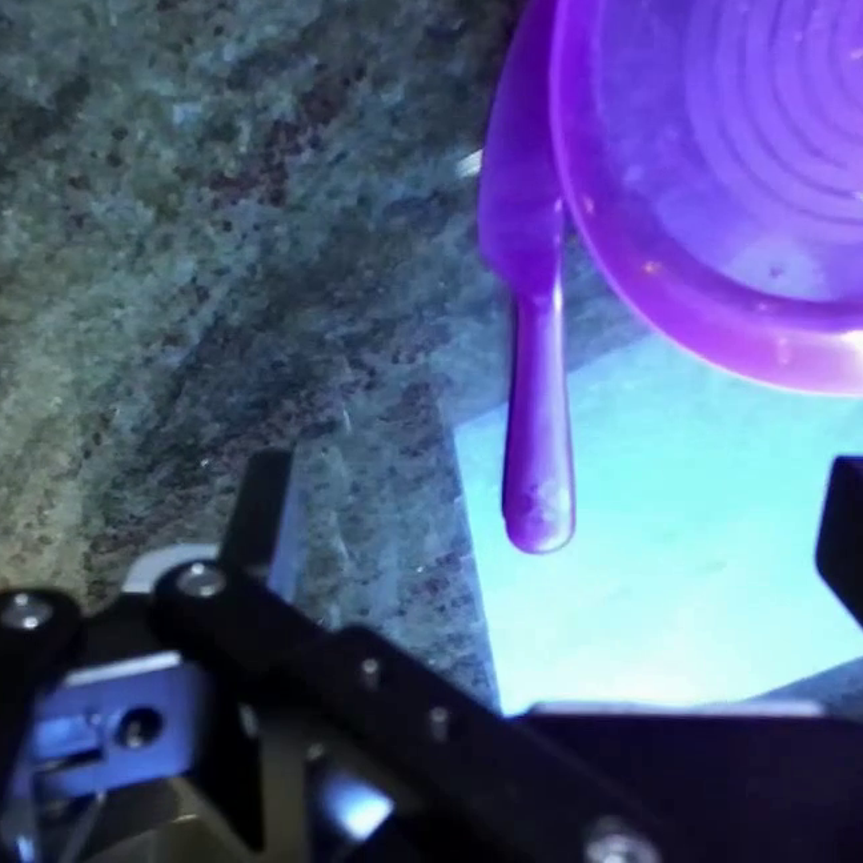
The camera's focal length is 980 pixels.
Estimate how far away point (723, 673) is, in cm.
35.5
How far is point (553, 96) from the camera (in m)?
0.220
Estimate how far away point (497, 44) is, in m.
0.232
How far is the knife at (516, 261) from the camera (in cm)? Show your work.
True size ~ 1.9 cm
Endpoints: (487, 262), (560, 260)
Size in pixels = sqrt((560 - 487)**2 + (262 - 260)**2) = 73 px
Distance from the camera = focal length * true size / size in pixels = 980 * 1.9 / 73 = 25.5 cm
